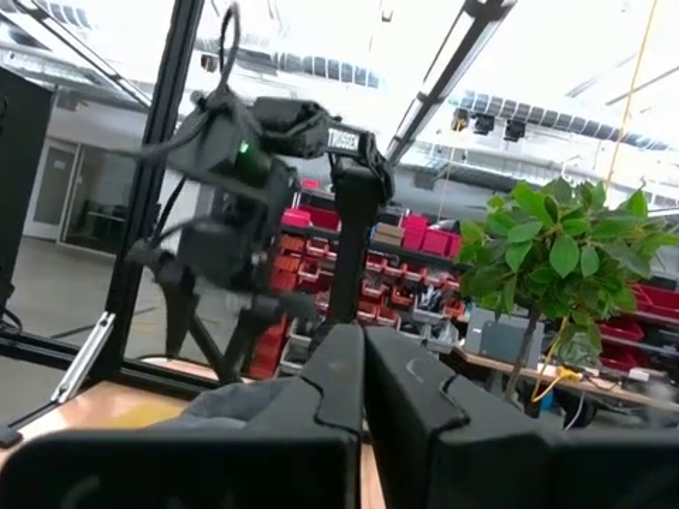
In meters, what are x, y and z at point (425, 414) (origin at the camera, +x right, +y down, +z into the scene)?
(0.011, 0.022, 0.061)

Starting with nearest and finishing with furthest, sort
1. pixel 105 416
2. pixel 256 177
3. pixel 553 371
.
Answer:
pixel 256 177
pixel 105 416
pixel 553 371

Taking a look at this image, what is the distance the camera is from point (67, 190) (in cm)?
477.6

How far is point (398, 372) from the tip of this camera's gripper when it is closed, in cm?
3.6

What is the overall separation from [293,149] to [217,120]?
8.0 cm

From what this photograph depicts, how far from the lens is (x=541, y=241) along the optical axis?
1.619 ft

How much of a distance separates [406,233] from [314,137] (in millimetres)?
2037

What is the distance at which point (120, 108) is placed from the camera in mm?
4842

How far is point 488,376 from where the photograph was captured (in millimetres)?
2618

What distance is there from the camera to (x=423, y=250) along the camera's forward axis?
2399 mm

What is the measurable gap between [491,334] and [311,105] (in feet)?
7.008

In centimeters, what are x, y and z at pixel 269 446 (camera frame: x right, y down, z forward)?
(-0.5, 1.4, 3.4)

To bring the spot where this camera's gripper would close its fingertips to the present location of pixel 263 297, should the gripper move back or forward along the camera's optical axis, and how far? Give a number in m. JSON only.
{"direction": "forward", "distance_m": 0.285}

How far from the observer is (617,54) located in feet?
10.826

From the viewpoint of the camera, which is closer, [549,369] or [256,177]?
[256,177]

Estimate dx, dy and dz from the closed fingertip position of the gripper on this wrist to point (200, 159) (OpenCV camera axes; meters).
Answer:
(-0.111, -0.092, 0.231)

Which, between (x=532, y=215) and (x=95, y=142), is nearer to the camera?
(x=532, y=215)

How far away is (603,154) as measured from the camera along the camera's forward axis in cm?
434.7

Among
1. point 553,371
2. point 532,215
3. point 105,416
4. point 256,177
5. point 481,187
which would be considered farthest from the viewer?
point 481,187

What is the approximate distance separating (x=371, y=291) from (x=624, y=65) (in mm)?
2686

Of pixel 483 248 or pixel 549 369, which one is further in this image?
pixel 549 369

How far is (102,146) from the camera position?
15.806 feet

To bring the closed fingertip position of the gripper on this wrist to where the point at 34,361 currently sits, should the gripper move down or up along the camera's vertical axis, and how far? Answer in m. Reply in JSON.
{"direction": "down", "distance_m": 0.166}

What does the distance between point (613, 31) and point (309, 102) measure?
3.541 metres

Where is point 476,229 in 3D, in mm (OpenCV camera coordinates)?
(163, -30, 554)

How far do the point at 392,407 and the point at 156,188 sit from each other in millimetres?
742

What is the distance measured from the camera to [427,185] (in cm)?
466.5
